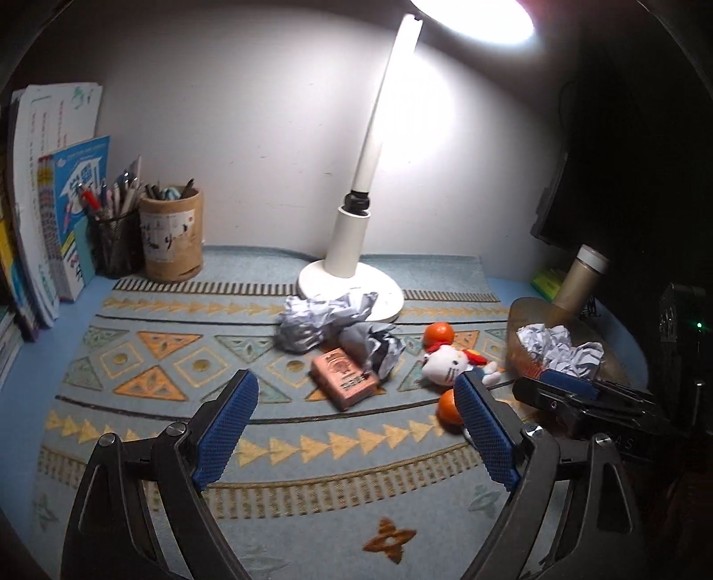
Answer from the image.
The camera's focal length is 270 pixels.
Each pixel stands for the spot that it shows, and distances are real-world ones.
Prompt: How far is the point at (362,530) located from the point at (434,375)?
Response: 0.178 m

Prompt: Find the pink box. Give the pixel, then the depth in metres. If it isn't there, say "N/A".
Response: (343,379), 0.252 m

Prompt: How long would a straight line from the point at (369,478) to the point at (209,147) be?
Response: 0.449 m

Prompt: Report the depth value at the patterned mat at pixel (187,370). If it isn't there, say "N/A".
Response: 0.230 m

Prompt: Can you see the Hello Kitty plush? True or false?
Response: true

